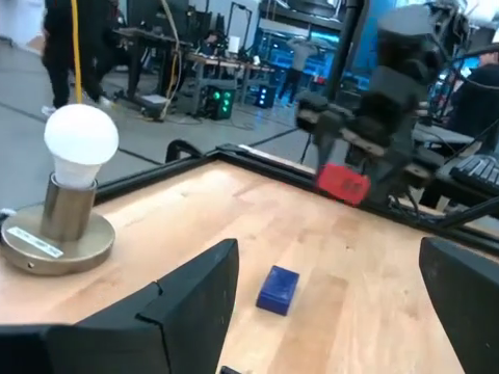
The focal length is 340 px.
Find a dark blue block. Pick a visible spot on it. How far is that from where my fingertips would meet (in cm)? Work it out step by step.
Where the fingertips would meet: pixel (328, 249), depth ≈ 11.0 cm
Dark blue block: pixel (279, 287), depth ≈ 36.9 cm
Forward = object depth - fingertip depth = 36.9 - 11.0 = 25.9 cm
Right of the fingertips ≈ -3.0 cm
Down from the fingertips ≈ 8.7 cm
Straight-line distance = sqrt(forward^2 + right^2 + down^2) = sqrt(25.9^2 + (-3.0)^2 + 8.7^2) = 27.5 cm
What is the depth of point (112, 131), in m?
0.319
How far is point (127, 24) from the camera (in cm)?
405.1
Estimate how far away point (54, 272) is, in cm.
31.7
